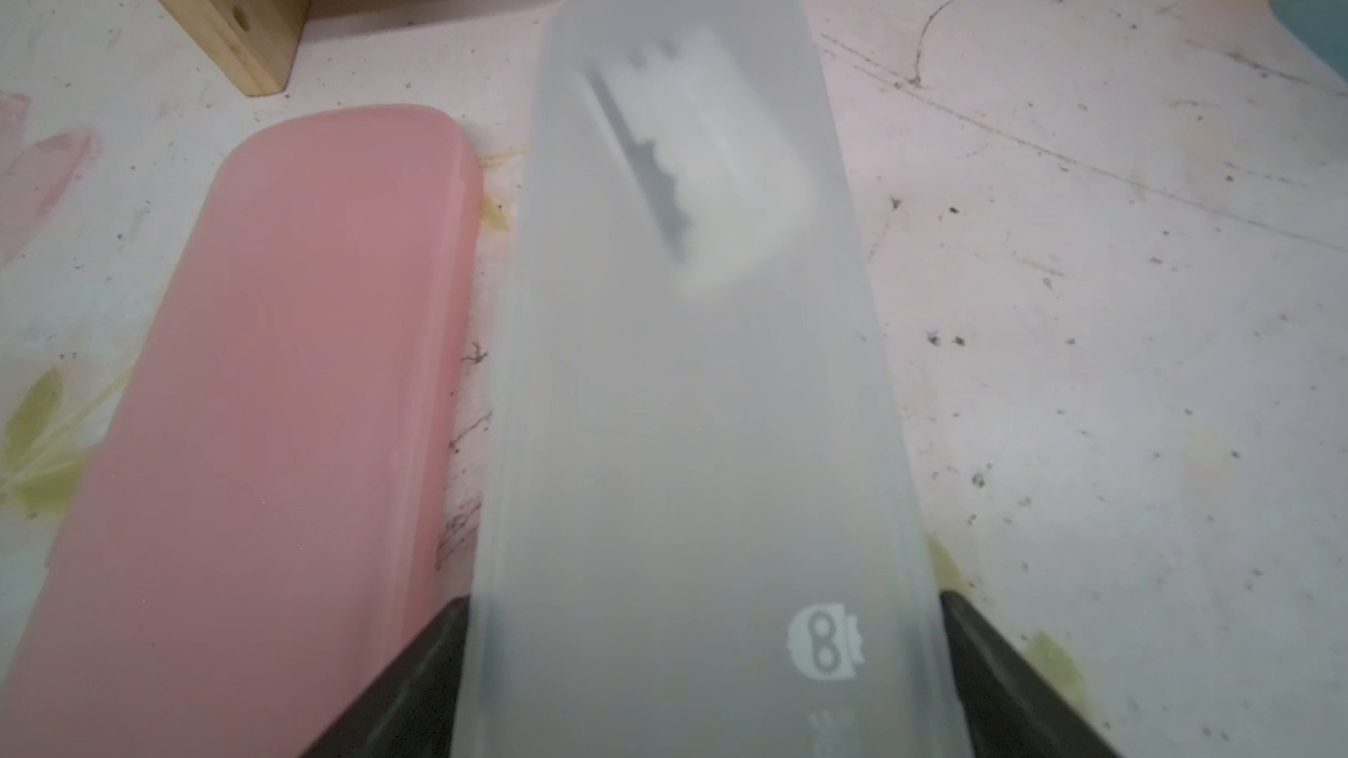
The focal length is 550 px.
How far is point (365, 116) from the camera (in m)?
0.174
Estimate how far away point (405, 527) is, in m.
0.123
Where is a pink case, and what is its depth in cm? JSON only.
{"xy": [239, 584], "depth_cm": 11.4}
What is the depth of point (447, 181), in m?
0.162
